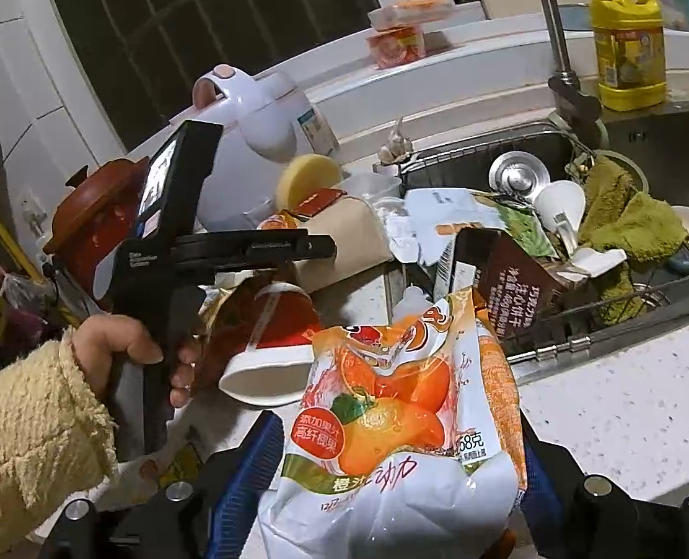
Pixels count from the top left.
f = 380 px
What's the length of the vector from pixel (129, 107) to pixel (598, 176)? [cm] 101 centimeters
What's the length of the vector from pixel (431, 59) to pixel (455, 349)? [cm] 56 centimeters
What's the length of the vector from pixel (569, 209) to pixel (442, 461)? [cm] 39 centimeters
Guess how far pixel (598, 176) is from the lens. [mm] 334 millimeters
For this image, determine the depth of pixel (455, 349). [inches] 4 inches
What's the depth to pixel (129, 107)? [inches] 31 inches
